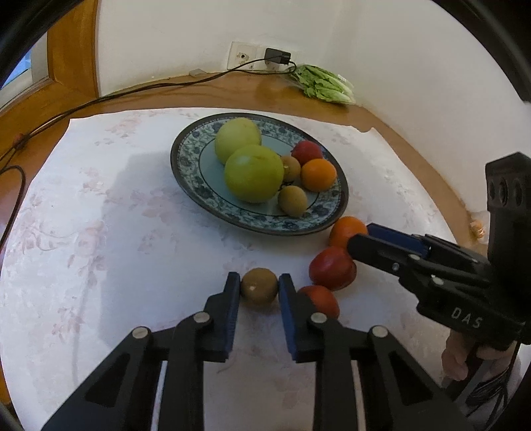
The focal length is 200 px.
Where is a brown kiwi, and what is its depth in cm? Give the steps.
Location: (259, 287)
Opposite edges: (259, 267), (259, 305)
Apparent span = 305 - 267 = 38 px
Actual span ≈ 2.3 cm
Distance from the camera = focal length * actual span / apparent span = 200 * 2.3 / 38 = 12.1 cm
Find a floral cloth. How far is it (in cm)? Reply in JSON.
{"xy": [100, 252], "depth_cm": 11.3}
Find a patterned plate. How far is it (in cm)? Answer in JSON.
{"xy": [212, 196], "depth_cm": 15.6}
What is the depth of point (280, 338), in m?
0.12
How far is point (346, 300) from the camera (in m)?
0.14
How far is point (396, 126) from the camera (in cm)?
51.1
